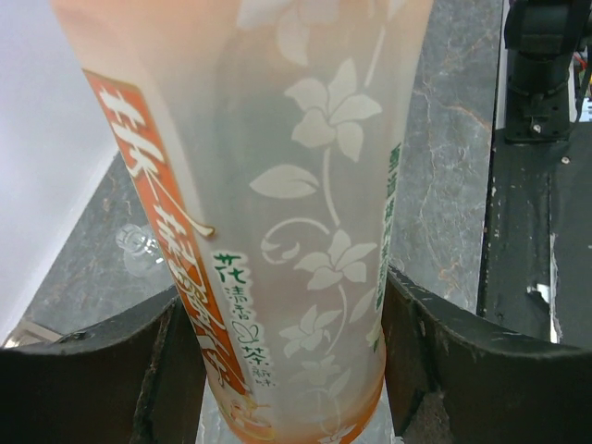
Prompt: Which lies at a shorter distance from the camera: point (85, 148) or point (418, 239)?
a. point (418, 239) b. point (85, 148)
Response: a

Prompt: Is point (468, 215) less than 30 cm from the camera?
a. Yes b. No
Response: b

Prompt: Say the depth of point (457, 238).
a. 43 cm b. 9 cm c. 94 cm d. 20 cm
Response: a

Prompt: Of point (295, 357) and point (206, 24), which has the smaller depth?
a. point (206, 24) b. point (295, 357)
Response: a

